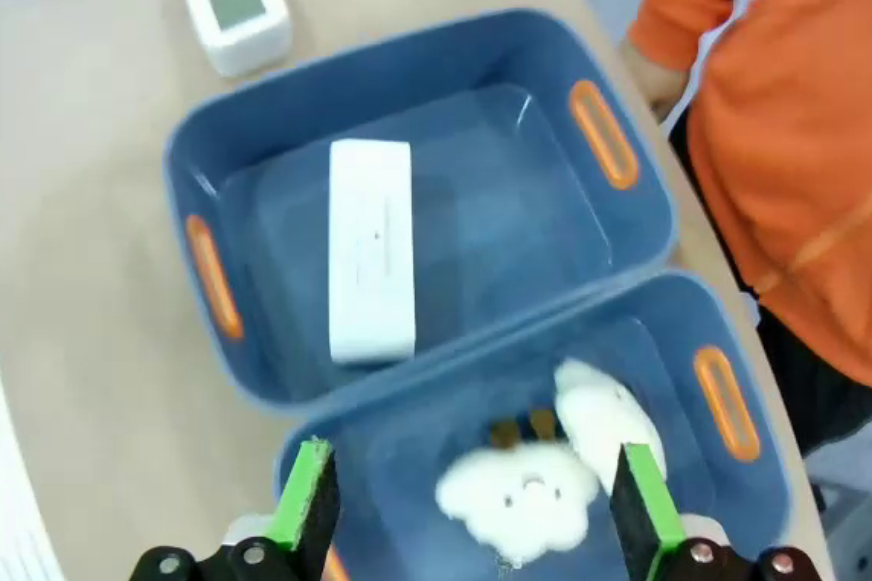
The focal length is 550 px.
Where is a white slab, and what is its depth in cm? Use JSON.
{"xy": [371, 250], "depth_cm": 30.2}
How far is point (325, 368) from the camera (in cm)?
36.4
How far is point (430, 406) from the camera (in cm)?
36.8
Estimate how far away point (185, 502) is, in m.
0.345
